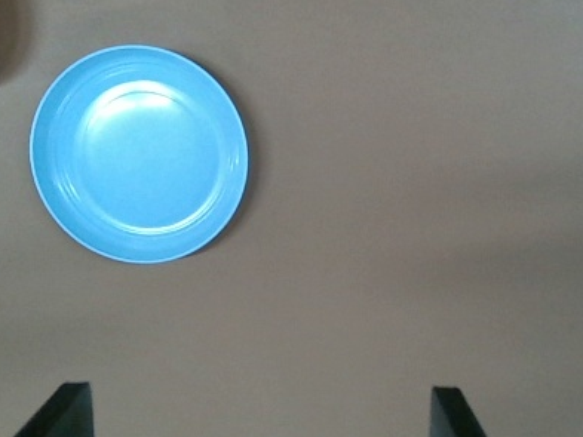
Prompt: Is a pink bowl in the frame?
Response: nope

Prompt: Give the pixel coordinates of a blue plate.
Response: x=141, y=153

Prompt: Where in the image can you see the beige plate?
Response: no beige plate in this image

